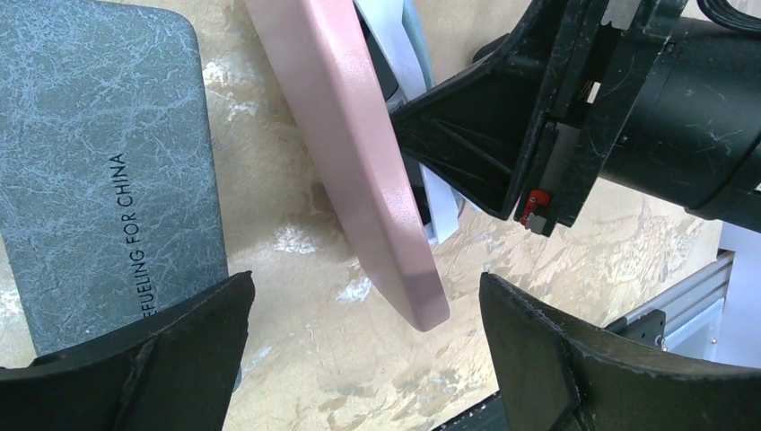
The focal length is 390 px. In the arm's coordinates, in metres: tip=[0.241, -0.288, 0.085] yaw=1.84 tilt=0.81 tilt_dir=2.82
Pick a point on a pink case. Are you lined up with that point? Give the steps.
Pink case: at (308, 29)
Where the gripper would land if lowered straight down: (300, 239)
Error right in the image ~ -0.022 m, ignoring height (the point only appears right of the landing spot because of the viewpoint)
Error up in the image ~ 0.086 m
Image right, in the arm's axes = (cos(yaw), sin(yaw)) = (cos(1.84), sin(1.84)) = (-0.266, 0.964)
Image up, in the arm's axes = (-sin(yaw), cos(yaw)) = (-0.964, -0.266)
Move = error right * image right + error up * image up = -0.022 * (-0.266, 0.964) + 0.086 * (-0.964, -0.266) = (-0.077, -0.044) m
Goal = tip + move = (0.241, -0.288) + (-0.077, -0.044) = (0.164, -0.332) m
Length of the move = sqrt((-0.077)**2 + (-0.044)**2) = 0.089 m
Lined up (within 0.02 m)? 0.089 >= 0.02, so no
